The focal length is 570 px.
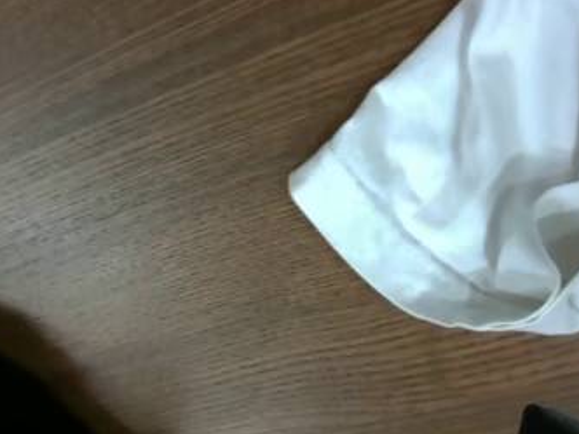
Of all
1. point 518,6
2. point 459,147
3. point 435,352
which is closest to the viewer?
point 518,6

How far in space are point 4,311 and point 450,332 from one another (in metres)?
0.195

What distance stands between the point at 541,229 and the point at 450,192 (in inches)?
1.20

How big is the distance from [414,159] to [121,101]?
116mm

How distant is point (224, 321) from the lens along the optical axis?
0.755 feet

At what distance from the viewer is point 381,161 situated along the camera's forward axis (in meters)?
0.196

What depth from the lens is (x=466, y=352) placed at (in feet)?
0.697

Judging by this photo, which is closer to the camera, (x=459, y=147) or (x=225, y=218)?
(x=459, y=147)

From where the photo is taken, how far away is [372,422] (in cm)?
22.5

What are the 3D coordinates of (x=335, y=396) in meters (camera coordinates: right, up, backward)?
(0.018, -0.072, -0.226)

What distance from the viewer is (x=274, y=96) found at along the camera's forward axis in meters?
0.210

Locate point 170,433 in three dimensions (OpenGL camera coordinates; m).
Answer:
(-0.053, -0.095, -0.245)

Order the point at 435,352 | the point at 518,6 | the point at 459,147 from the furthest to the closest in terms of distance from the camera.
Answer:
the point at 435,352
the point at 459,147
the point at 518,6

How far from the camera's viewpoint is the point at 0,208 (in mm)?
243

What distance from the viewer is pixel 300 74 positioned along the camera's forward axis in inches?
8.12

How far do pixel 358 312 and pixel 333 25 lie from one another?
0.349 feet

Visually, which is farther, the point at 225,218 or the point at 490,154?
the point at 225,218

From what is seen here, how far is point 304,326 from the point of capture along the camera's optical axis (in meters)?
0.223

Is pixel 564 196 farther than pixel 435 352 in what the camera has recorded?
No

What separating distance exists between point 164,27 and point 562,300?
0.558 feet

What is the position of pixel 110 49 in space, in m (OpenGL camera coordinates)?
(-0.070, 0.066, -0.219)

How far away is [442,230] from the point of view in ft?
0.655

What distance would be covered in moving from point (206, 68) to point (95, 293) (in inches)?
4.23
